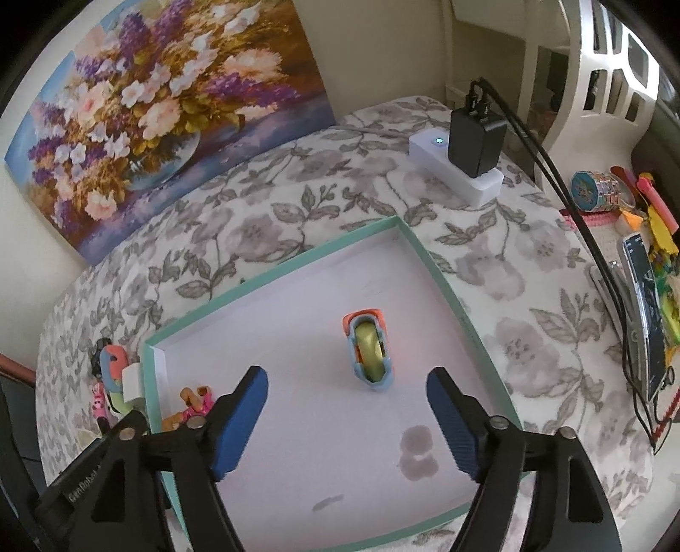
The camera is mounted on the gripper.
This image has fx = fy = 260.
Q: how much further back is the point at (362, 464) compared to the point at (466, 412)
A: approximately 3.7 inches
